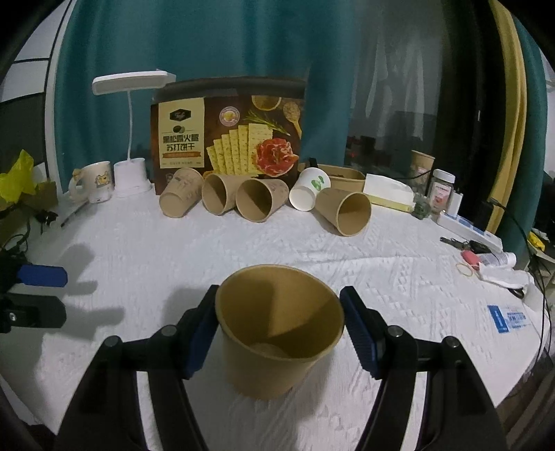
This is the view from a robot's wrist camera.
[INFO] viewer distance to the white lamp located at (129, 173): 0.431m
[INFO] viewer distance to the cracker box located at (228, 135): 0.386m
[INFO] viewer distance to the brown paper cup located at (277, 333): 0.149m
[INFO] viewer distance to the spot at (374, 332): 0.074m
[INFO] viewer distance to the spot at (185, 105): 0.345m
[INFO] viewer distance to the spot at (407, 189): 0.430m
